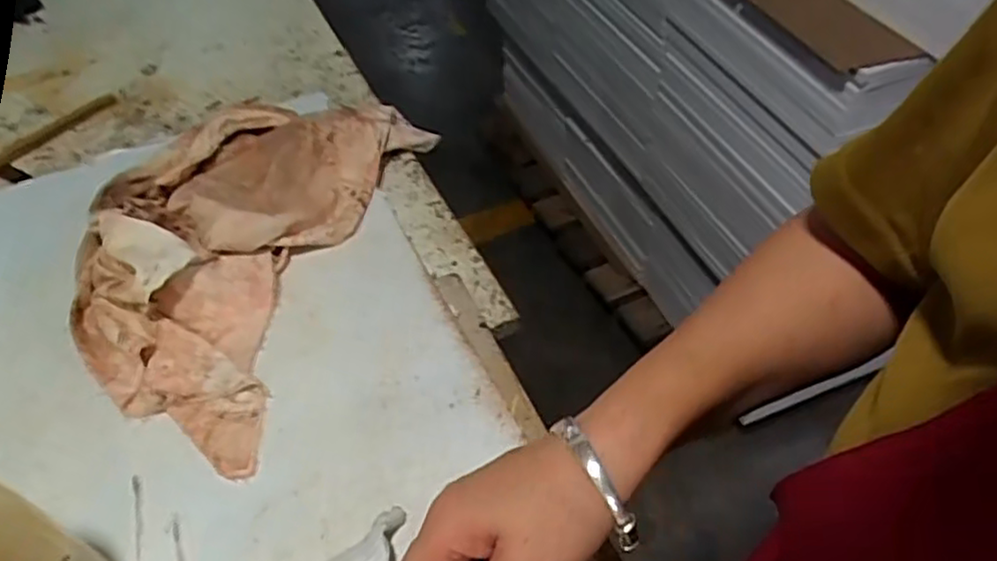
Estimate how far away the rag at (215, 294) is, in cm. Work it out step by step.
Endpoints: (389, 106), (197, 450)
Physical size ~ 32.5 cm
Size in pixels = sqrt((389 - 197)**2 + (450 - 106)**2) = 394 px
Focal length ~ 700 px
Distance = focal length * physical size / size in pixels = 700 * 32.5 / 394 = 57.7 cm
